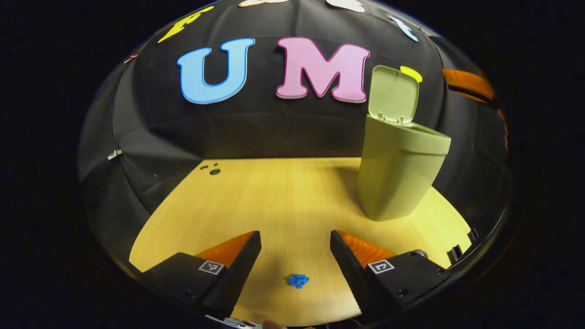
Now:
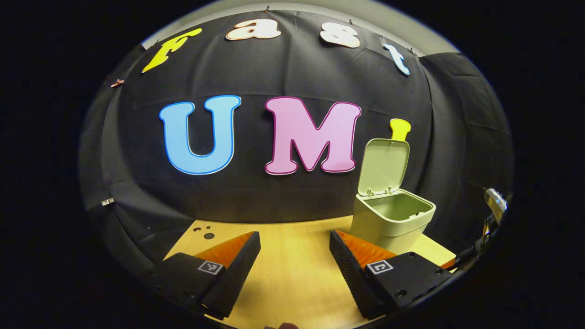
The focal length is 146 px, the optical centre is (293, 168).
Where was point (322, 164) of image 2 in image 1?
[333, 91]
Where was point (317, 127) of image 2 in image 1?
[327, 59]
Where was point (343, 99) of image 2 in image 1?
[352, 42]
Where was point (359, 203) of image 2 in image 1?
[370, 121]
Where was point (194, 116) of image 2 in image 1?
[211, 57]
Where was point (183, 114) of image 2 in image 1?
[200, 56]
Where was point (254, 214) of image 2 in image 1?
[263, 145]
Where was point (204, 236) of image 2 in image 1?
[211, 172]
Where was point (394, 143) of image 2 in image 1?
[401, 75]
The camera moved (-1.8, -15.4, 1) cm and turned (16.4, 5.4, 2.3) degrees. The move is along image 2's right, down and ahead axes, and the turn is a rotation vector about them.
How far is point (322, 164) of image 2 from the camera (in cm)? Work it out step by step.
In image 1: (333, 91)
Lens distortion: too large to triangulate
Depth ≈ 52.6 cm
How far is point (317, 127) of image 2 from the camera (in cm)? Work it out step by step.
In image 1: (327, 59)
Lens distortion: too large to triangulate
Depth ≈ 48.1 cm
